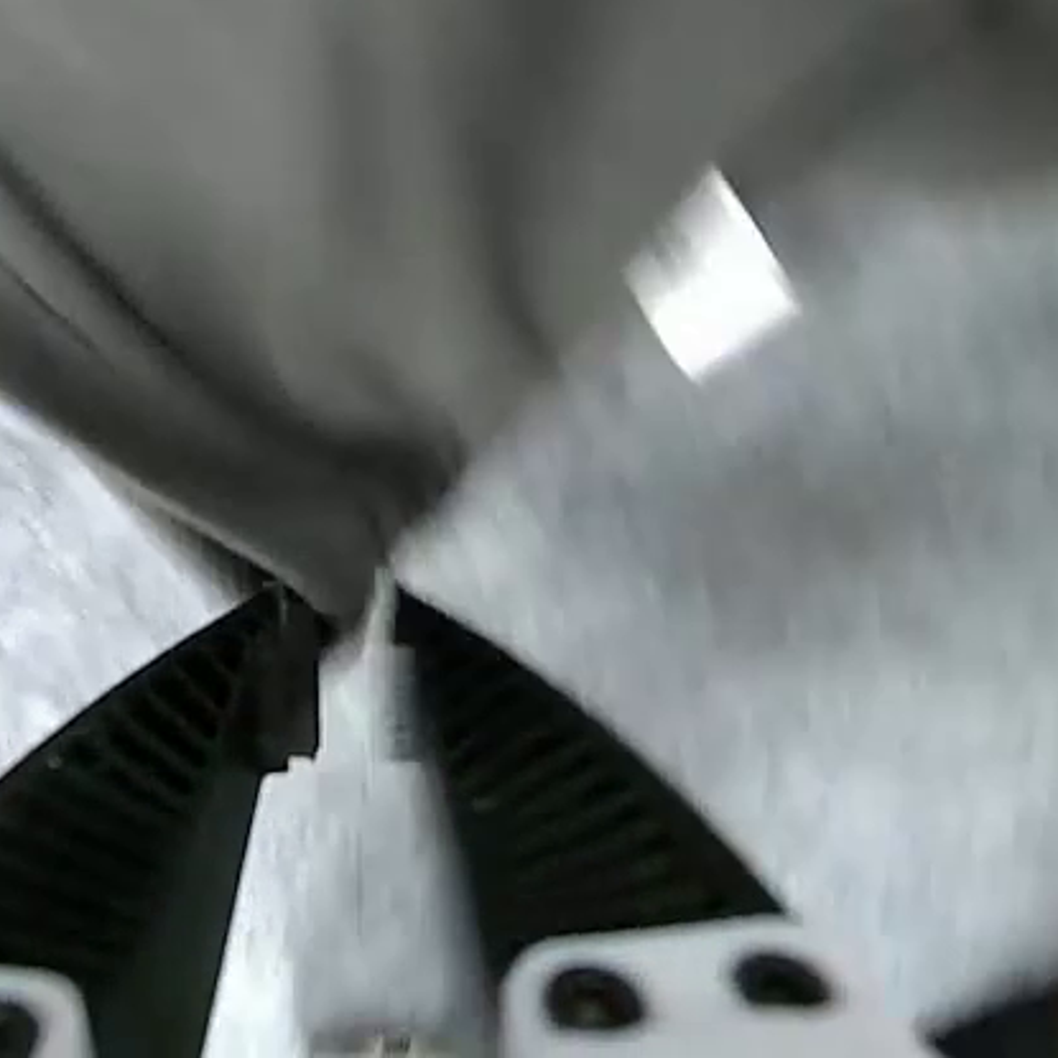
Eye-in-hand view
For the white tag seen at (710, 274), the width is 1.9 cm.
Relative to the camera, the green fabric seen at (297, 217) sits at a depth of 15.4 cm.
